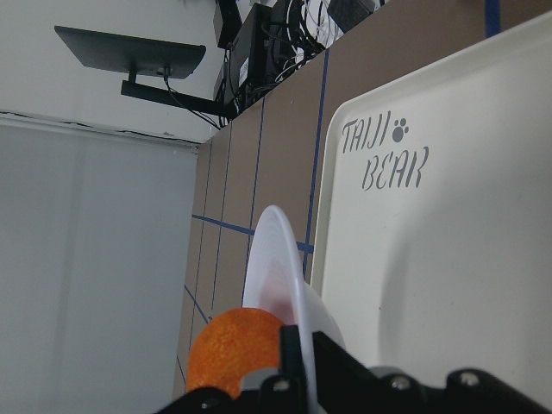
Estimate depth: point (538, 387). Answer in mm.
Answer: That's 193 millimetres.
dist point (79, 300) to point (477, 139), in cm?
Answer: Approximately 228.9 centimetres.
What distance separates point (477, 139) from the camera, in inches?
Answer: It's roughly 9.8 inches from the lens.
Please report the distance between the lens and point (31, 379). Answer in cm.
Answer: Approximately 205.2 centimetres.
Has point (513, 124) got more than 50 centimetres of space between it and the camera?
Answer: no
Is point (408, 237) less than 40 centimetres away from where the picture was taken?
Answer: yes
